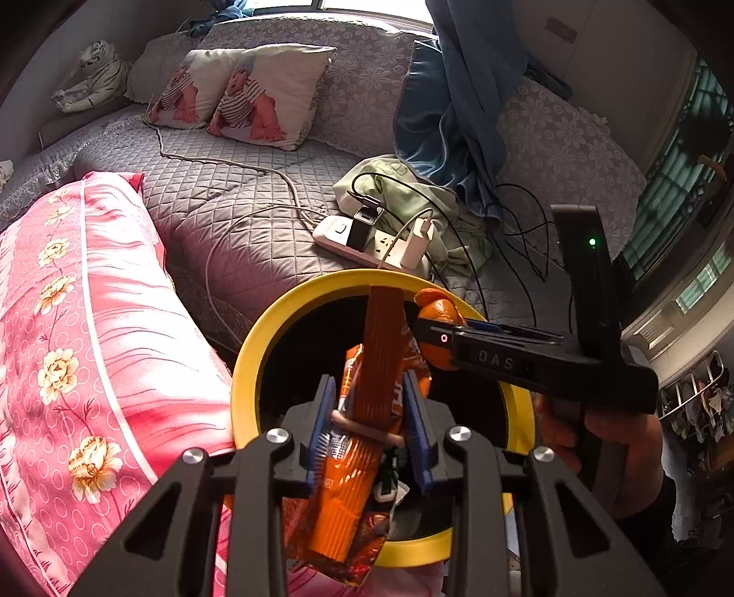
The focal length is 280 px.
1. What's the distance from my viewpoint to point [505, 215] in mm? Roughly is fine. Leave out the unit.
574
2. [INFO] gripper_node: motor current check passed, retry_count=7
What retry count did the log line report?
7 retries
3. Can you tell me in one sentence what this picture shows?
A gripper holds an orange wrapper over a yellow-rimmed black bin, in front of a sofa in a sunlit room.
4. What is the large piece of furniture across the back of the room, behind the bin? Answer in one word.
Sofa
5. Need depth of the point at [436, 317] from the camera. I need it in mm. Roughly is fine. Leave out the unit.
219
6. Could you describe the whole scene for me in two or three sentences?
A black gripper is holding a crinkly orange wrapper above a black bin with a yellow rim, while a hand on the right holds a black device. Behind it is a grey quilted sofa with two printed cushions, a power strip with cables and some blue fabric. A pink floral cloth covers something on the left, and daylight comes in through windows.
